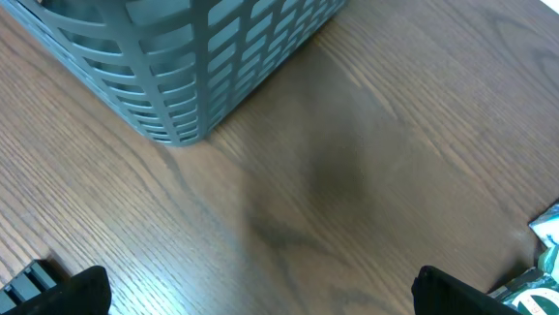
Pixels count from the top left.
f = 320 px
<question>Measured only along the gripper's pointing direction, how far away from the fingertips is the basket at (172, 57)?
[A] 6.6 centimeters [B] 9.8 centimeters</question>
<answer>B</answer>
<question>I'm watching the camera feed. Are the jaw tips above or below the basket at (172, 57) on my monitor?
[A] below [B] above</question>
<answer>A</answer>
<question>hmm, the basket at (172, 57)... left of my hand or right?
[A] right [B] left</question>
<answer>B</answer>
